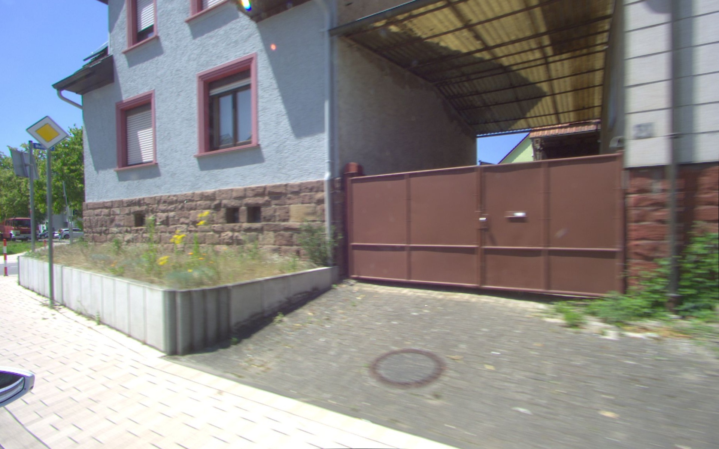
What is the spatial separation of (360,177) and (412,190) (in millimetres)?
1070

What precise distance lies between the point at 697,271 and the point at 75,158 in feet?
98.6

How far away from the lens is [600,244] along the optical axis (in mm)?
4252

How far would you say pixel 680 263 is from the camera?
12.4 ft

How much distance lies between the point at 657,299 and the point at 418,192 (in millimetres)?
3009

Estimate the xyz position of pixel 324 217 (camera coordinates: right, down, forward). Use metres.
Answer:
(-0.60, -0.23, 6.22)

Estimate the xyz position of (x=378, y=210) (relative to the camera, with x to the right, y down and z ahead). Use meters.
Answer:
(0.29, -0.32, 5.79)

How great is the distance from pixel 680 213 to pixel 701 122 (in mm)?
911

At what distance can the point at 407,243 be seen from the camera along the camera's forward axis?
5.49m

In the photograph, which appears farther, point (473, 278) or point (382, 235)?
point (382, 235)

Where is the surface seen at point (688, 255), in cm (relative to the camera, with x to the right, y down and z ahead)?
(340, 24, 381)

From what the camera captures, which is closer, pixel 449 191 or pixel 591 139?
pixel 449 191

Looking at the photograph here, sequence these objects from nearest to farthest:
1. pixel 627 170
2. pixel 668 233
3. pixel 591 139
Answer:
pixel 668 233, pixel 627 170, pixel 591 139

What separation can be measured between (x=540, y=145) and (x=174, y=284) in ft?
53.8

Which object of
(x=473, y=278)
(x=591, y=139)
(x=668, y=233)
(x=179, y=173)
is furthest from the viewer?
(x=591, y=139)

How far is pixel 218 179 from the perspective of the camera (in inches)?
305

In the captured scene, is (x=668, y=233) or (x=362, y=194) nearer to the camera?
(x=668, y=233)

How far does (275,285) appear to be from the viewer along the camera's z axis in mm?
4854

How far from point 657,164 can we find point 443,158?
677 centimetres

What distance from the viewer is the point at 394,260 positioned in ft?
18.6

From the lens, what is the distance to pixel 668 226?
3918mm

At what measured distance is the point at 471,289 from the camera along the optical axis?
506 centimetres

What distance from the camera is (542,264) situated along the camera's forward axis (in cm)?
454
